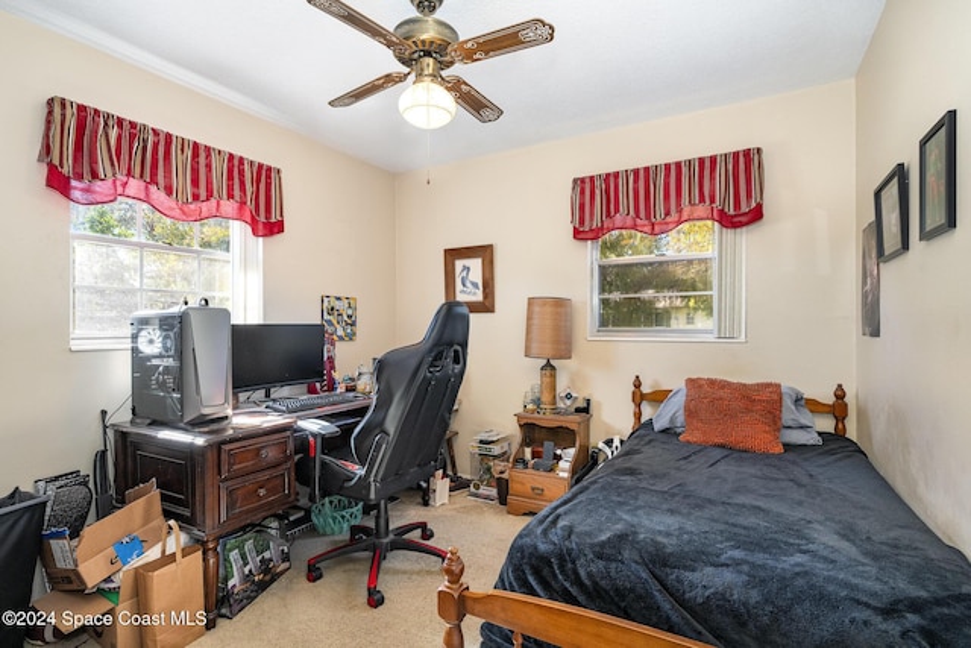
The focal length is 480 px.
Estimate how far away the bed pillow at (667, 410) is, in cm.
282.7
